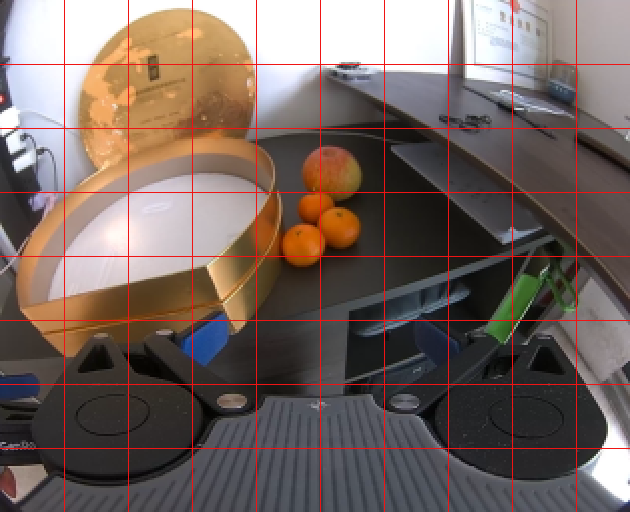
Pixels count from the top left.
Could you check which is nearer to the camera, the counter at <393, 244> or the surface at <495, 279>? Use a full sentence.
In this photo, of the counter at <393, 244> and the surface at <495, 279>, the one closer to the camera is the counter at <393, 244>.

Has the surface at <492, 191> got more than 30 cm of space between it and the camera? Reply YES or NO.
YES.

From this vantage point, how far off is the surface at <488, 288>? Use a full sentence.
The surface at <488, 288> lies at roughly 51.8 cm from the camera.

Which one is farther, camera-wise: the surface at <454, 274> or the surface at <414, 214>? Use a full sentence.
Out of the surface at <454, 274> and the surface at <414, 214>, the one further from the camera is the surface at <414, 214>.

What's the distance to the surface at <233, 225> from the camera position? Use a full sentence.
From the look of it, the surface at <233, 225> is 35.4 cm from the camera.

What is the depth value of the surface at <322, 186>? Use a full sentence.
The image puts the surface at <322, 186> at a depth of 37.7 cm.

